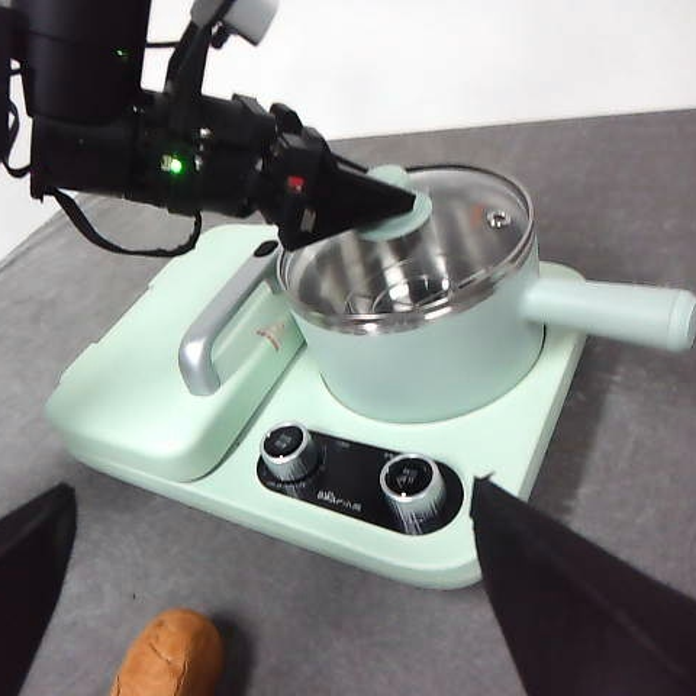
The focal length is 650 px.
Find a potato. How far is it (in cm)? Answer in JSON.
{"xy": [167, 654], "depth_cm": 36.4}
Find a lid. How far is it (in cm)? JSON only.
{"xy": [437, 218], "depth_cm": 39.3}
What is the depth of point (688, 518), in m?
0.365
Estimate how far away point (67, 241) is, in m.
0.938
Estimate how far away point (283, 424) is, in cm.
42.2
